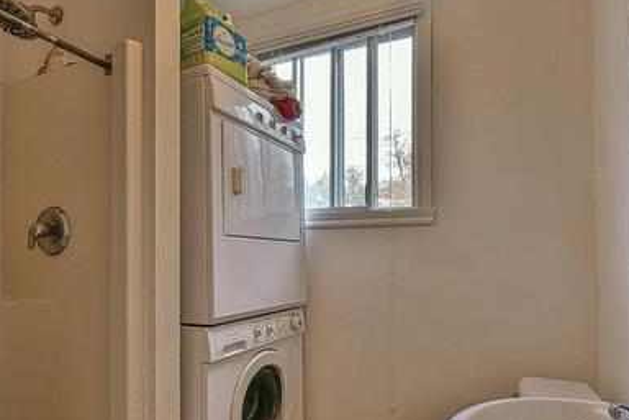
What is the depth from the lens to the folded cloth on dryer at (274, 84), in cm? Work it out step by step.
Edges: (247, 63), (302, 112)
Actual size across the view ≈ 33.4 cm
Apparent size = √((302 - 247)² + (112 - 63)²) = 74 px
Focal length ≈ 400 px
Distance from the camera = focal length · actual size / apparent size = 400 · 33.4 / 74 = 180.5 cm
